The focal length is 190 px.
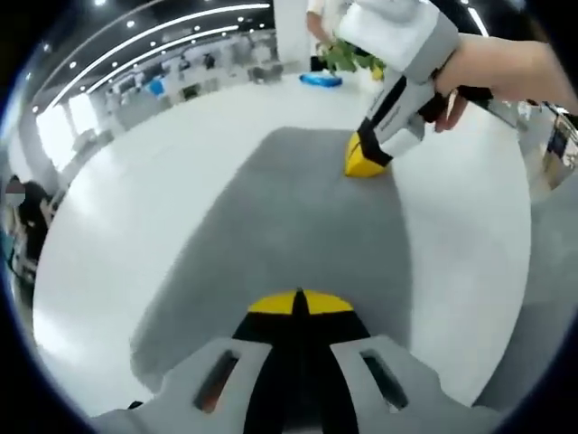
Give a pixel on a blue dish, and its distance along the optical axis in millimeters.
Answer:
(321, 80), 590 millimeters

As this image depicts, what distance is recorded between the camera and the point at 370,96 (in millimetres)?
505

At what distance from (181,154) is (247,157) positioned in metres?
0.156

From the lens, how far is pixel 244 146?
0.283 m

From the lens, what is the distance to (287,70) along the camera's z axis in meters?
2.787

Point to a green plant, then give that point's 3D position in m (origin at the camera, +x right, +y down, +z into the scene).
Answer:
[348, 56], at (0.162, -0.482, 0.431)

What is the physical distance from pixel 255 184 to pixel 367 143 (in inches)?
4.97

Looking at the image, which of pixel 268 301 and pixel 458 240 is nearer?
pixel 268 301

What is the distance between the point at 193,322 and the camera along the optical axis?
0.111 m

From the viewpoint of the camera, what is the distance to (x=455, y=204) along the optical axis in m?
0.178

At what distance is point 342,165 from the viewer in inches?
8.77

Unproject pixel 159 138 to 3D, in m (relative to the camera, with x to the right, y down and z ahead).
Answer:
(-0.368, -0.199, 0.394)

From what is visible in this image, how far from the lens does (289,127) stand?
1.045ft

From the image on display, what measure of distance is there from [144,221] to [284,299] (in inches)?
8.34

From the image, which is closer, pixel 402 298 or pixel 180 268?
pixel 402 298

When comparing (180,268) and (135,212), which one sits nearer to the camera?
(180,268)

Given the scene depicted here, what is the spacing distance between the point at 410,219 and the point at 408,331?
107 millimetres

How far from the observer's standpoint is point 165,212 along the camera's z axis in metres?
0.198

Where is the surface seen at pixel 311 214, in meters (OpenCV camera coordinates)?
(0.014, 0.002, 0.174)
